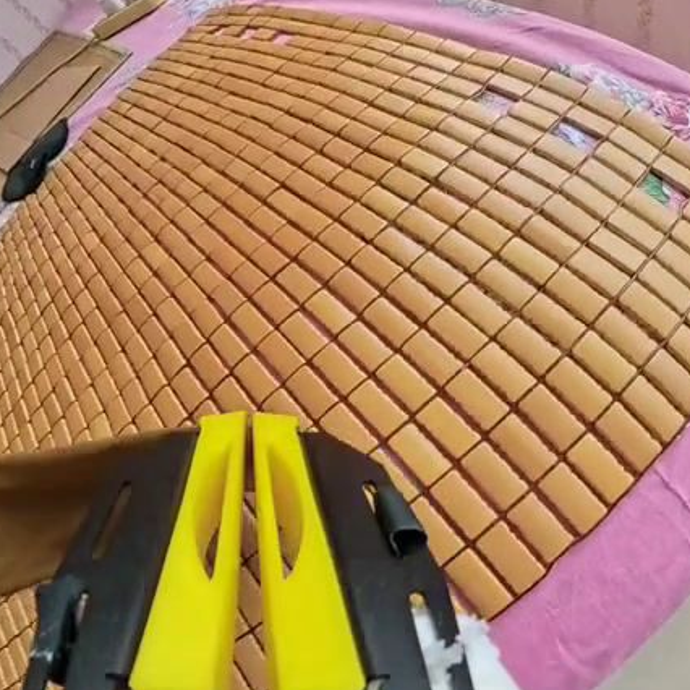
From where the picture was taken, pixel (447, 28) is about 17.2 inches away.
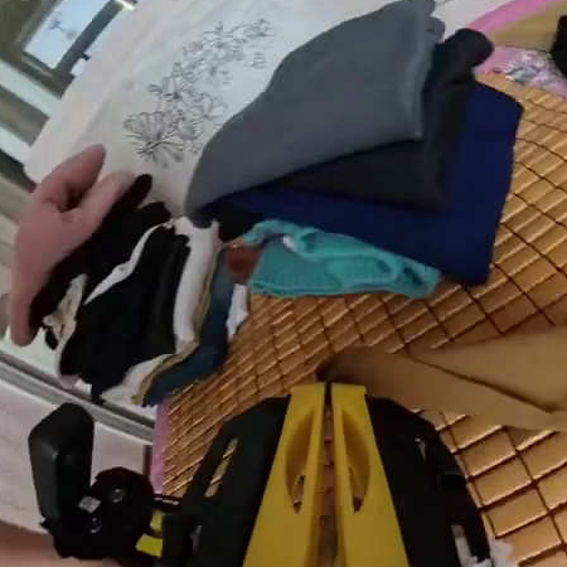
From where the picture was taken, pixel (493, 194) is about 11.6 inches away.
